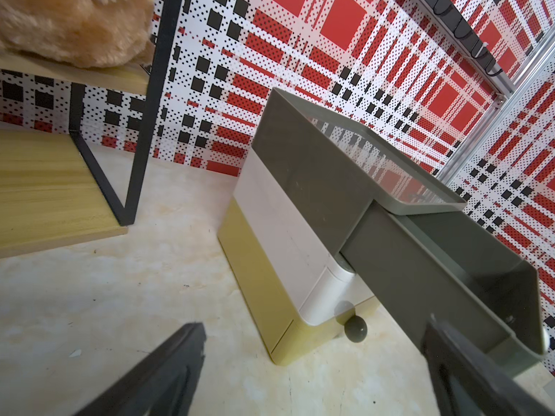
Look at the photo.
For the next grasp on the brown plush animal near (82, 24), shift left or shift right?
left

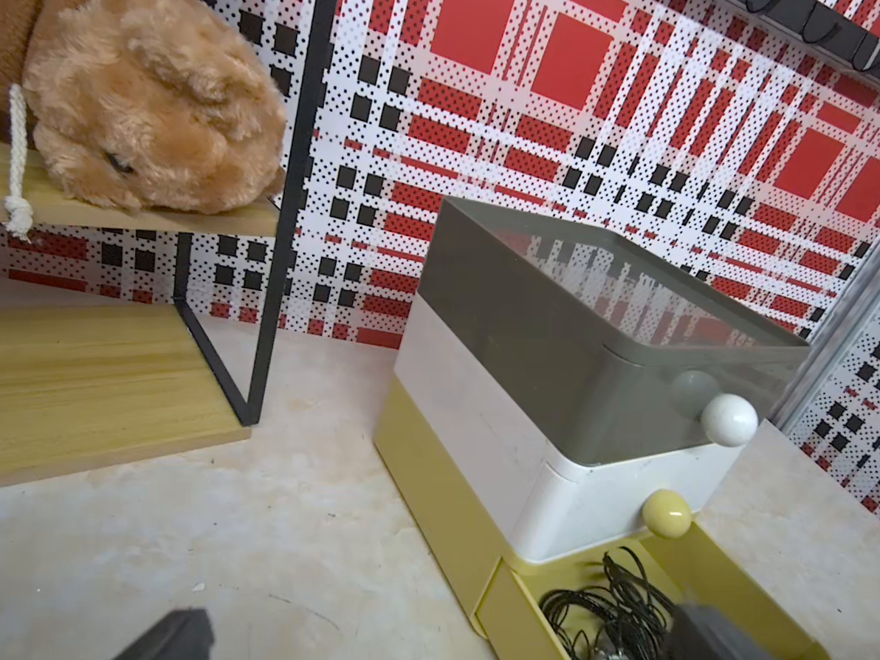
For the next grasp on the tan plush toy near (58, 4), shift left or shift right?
left

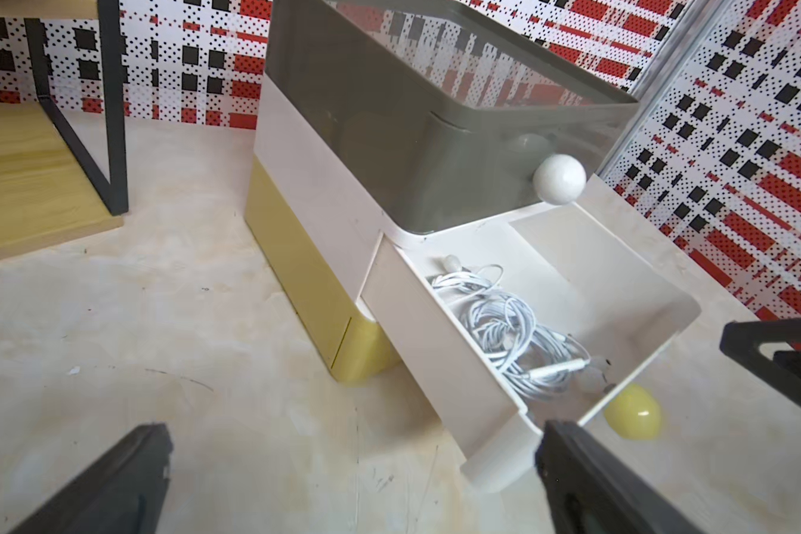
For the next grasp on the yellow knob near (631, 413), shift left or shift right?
right

